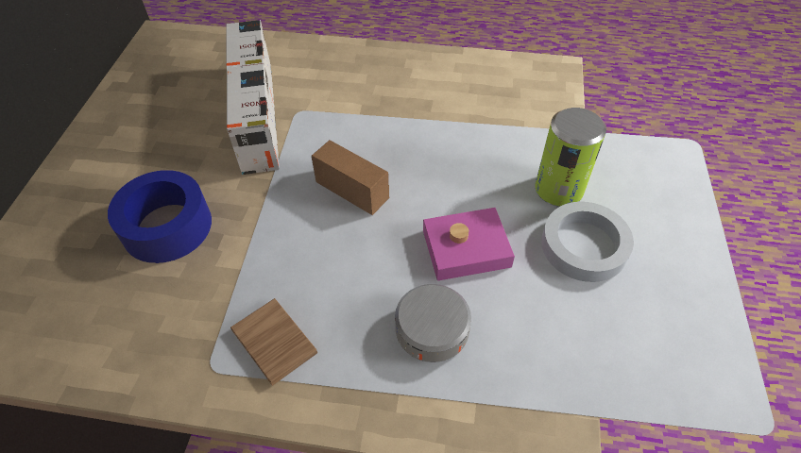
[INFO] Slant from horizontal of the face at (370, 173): 0°
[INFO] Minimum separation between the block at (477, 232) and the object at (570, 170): 0.074 m
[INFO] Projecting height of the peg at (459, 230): 0.011 m
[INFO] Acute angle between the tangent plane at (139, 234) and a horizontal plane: 0°
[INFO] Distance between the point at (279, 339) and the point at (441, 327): 0.184 m
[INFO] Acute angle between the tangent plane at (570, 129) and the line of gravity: 90°
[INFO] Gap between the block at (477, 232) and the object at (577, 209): 0.046 m
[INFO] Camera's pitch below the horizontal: 52°
